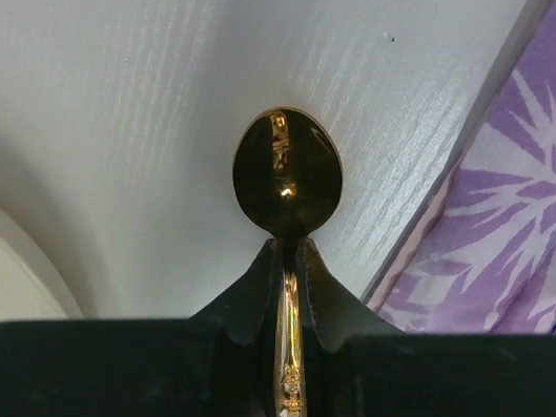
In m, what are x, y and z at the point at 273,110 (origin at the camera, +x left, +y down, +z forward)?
(0.001, -0.030, 0.125)

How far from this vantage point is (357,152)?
13.1cm

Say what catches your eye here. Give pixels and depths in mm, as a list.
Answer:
- gold spoon (287, 181): 131 mm
- white dinner table (156, 49): 121 mm

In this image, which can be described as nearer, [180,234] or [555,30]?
[555,30]

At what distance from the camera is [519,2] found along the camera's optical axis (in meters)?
0.109

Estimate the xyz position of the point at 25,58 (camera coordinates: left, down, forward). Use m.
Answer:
(0.077, -0.046, 0.125)

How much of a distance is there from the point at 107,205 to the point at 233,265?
4.9cm

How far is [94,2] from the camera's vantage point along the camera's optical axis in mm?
117

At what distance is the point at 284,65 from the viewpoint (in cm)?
12.1

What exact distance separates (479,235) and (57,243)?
0.498 feet

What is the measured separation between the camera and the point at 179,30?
118mm

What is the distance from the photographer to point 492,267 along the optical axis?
0.145 metres

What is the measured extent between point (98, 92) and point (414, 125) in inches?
3.91

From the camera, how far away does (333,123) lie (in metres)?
0.127

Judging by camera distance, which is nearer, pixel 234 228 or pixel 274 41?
pixel 274 41

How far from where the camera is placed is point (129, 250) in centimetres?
15.2

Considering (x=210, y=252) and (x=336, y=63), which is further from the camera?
(x=210, y=252)
